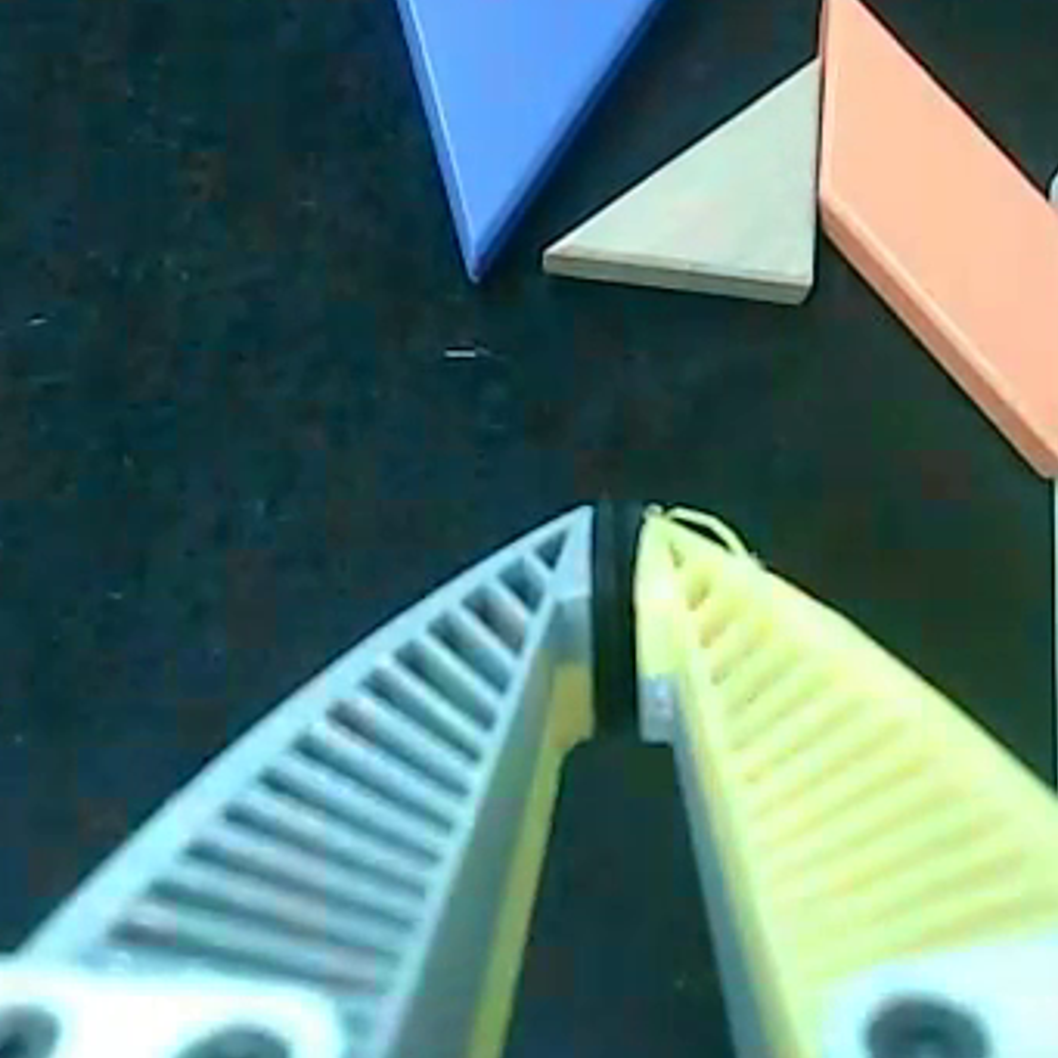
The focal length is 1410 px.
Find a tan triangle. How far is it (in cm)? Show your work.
Position in the image: (705, 224)
Edge pixels: (675, 160), (775, 301)
Apparent span = √((775 - 675)² + (301 - 160)²) = 173 px
Physical span ≈ 2.3 cm
Depth = focal length × physical span / apparent span = 1410 × 2.3 / 173 = 18.7 cm
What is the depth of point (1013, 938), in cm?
8.2
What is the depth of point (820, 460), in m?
0.182
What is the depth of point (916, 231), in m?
0.189
